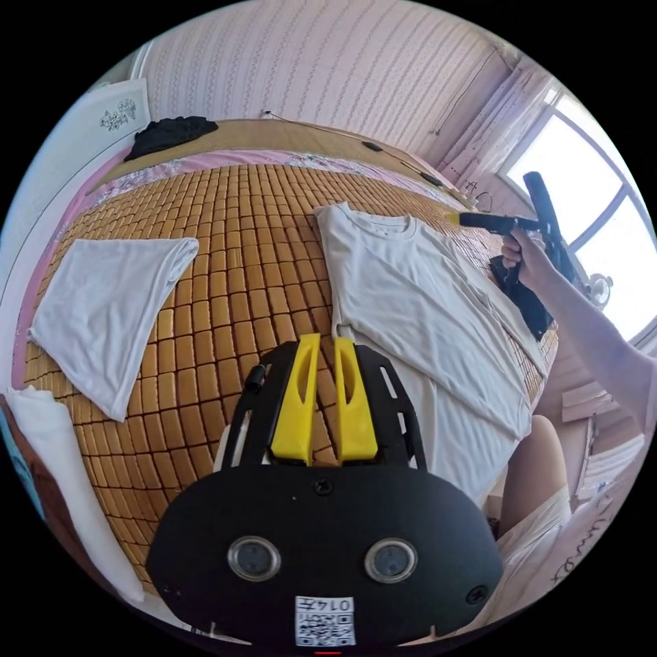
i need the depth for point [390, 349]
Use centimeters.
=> I'd say 24.6 cm.
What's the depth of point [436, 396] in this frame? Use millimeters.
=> Maybe 243 mm.
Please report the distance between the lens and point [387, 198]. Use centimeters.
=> Around 47.4 cm.
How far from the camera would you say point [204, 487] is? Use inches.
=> 1.6 in, roughly.
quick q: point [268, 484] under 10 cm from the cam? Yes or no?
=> Yes
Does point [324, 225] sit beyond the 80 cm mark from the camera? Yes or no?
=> No
